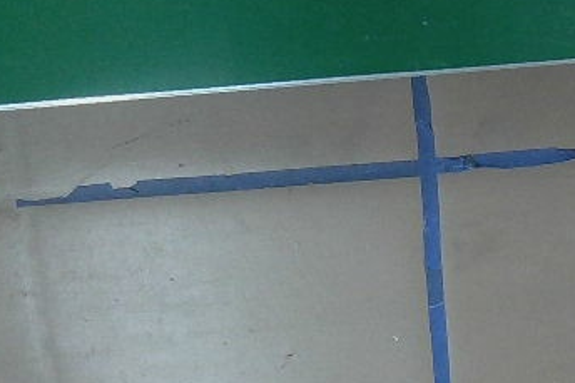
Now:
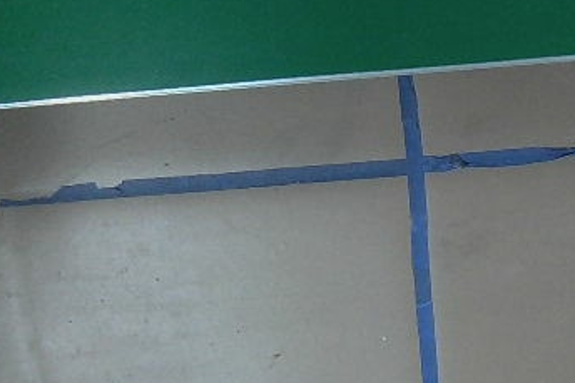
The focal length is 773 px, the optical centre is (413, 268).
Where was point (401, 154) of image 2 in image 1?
[415, 155]
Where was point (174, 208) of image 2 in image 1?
[188, 208]
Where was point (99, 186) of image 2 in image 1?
[114, 186]
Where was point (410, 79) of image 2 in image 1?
[423, 80]
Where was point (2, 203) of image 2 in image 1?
[18, 202]
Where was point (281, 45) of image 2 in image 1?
[296, 47]
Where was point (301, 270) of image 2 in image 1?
[314, 270]
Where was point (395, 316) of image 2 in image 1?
[407, 317]
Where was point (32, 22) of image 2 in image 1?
[50, 24]
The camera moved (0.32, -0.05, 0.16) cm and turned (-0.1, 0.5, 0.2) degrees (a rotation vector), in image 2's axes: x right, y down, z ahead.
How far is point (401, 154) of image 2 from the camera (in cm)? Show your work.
Match in image 1: (415, 155)
Lens distortion: small
Without the rotation = (415, 155) rotated by (0.1, -0.5, -0.2) degrees = (408, 154)
Disparity in x = 408 - 401 = 7 px, too small to triangulate
Estimated depth ~ 46.2 cm
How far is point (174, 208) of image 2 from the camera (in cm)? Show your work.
Match in image 1: (188, 208)
Lens distortion: small
Without the rotation = (188, 208) rotated by (0.1, -0.5, -0.2) degrees = (180, 207)
Disparity in x = 180 - 174 = 6 px, too small to triangulate
Estimated depth ~ 46.9 cm
